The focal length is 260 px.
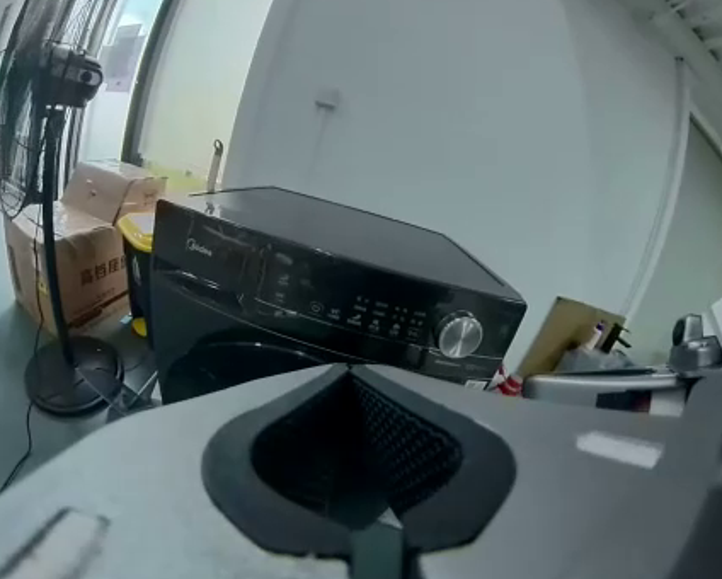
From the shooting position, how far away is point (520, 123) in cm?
80.9

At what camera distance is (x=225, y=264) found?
1.036ft

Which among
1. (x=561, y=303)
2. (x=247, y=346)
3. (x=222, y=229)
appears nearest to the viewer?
(x=222, y=229)

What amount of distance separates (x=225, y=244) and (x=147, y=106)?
1669 mm

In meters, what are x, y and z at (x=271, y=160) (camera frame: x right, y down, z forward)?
(-0.359, -0.511, 0.906)

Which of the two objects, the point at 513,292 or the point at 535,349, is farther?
the point at 535,349

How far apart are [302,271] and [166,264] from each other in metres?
0.225

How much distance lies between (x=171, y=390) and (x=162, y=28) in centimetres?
196.6

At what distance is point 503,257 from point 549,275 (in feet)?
0.881

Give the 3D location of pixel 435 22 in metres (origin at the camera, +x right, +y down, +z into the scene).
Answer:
(0.320, -1.017, 0.663)

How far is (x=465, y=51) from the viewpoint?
2.319 feet

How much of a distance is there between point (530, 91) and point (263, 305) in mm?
1228

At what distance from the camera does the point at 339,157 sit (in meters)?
0.900

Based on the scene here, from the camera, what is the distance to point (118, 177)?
801 mm

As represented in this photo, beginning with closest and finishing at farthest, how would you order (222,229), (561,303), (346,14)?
(222,229), (346,14), (561,303)

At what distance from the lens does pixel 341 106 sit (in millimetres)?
818

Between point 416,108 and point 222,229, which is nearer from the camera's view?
point 222,229

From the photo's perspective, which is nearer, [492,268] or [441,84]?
[441,84]

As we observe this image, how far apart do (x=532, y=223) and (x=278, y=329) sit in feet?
3.596

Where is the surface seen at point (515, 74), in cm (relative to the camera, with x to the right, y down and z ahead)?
(64.6, -82.6, 72.7)

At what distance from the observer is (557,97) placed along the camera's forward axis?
750 mm

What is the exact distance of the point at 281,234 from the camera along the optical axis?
1.014ft

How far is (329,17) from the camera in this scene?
0.662 m
